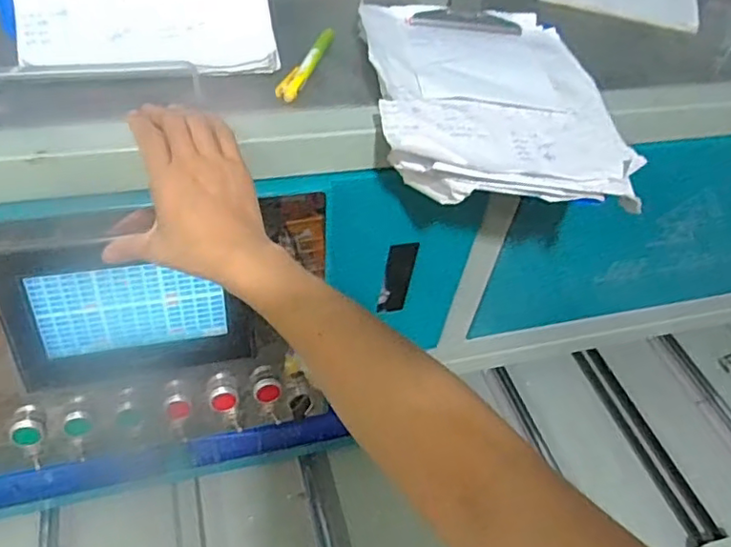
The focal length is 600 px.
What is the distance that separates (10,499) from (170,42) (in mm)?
586

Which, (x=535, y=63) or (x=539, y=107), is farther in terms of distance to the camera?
(x=535, y=63)

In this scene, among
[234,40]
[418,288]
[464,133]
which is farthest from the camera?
[418,288]

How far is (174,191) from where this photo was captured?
16.62 inches

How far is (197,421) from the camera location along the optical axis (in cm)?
58.9

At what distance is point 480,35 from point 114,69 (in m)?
0.349

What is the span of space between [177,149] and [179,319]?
0.159m

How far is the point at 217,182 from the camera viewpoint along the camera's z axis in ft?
1.423

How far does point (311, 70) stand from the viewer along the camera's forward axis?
533 mm

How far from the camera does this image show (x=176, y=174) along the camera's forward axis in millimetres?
425

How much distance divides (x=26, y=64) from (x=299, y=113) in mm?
219

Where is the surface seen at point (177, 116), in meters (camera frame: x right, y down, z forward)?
(-0.142, -0.118, 0.447)

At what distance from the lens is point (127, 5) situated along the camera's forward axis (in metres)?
0.501

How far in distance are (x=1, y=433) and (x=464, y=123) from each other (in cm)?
49.7

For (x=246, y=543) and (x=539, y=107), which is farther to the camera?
(x=246, y=543)

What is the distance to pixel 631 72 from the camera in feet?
2.405

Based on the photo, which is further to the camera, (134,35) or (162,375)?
(162,375)

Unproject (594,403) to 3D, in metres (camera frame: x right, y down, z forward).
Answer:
(0.386, 0.221, 1.019)

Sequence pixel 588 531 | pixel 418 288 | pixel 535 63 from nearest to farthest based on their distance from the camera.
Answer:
pixel 588 531 < pixel 535 63 < pixel 418 288

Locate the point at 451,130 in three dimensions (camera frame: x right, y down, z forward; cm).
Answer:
(6.7, -11.3, 47.4)

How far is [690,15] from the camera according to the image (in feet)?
2.322

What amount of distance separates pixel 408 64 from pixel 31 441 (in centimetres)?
48.1

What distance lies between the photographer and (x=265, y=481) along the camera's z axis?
86.5cm
